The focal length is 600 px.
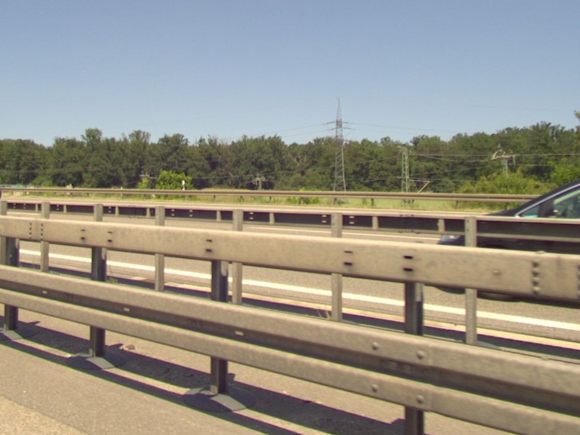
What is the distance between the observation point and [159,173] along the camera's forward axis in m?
44.4

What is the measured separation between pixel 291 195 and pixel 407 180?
105 ft

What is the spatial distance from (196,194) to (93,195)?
32.4ft

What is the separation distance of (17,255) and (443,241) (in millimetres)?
11294

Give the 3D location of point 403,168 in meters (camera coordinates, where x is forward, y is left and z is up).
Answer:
(61.73, -11.06, 4.84)

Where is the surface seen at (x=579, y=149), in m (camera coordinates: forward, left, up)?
(29.80, -13.24, 3.14)

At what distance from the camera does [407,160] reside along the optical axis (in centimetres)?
6165

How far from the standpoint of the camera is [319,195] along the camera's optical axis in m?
30.9

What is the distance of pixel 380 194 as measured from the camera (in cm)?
2895

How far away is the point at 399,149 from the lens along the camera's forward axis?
206 feet

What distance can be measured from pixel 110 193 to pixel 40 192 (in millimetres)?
8214

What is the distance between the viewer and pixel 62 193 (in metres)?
42.7

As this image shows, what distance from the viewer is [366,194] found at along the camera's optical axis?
1167 inches

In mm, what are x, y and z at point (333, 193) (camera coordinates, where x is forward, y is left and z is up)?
(30446, -2067, 1177)

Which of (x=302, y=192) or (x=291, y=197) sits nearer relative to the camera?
(x=291, y=197)

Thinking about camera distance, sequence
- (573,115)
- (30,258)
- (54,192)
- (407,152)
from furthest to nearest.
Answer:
(407,152), (54,192), (573,115), (30,258)

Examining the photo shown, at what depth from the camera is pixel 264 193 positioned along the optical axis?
32.8 metres

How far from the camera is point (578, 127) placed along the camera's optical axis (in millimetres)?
29154

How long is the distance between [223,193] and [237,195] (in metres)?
0.98

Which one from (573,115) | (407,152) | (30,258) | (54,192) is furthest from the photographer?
(407,152)

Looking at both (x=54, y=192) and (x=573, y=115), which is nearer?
(x=573, y=115)

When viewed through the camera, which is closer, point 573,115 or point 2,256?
point 2,256

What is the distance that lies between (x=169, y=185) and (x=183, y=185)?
7.59 meters
